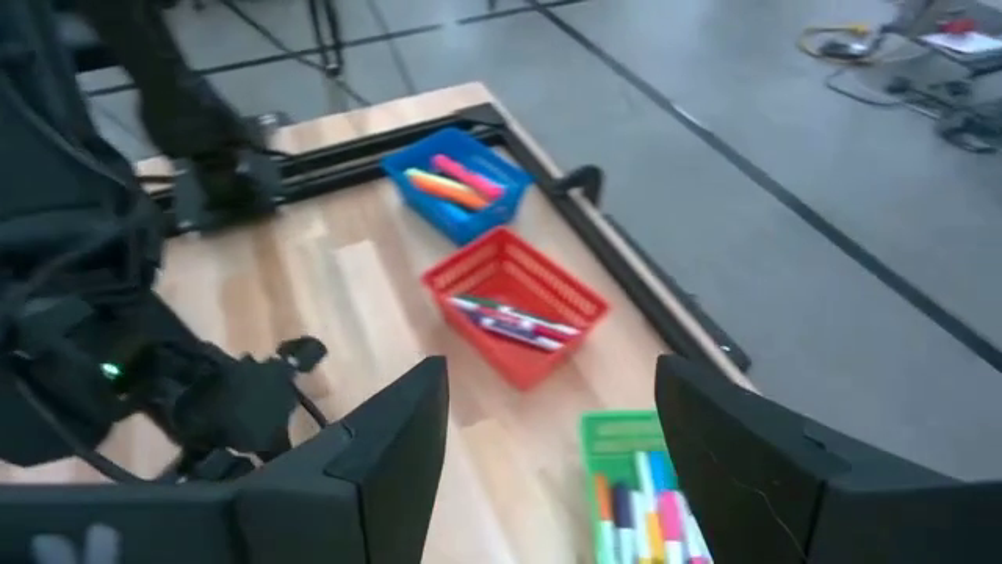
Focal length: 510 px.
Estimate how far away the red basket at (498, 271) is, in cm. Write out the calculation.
Real size ≈ 11.5 cm
Opposite edges: (471, 342), (550, 261)
Size in the image = √((550 − 471)² + (342 − 261)²) = 113 px
Distance from the camera = focal length × real size / size in the image = 510 × 11.5 / 113 = 51.9 cm
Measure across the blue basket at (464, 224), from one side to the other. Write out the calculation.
Real size ≈ 12.3 cm
Opposite edges: (424, 218), (483, 144)
Size in the image = √((483 − 424)² + (218 − 144)²) = 95 px
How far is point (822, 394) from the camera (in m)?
1.45
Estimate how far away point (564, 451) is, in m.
0.44
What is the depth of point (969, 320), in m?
1.63
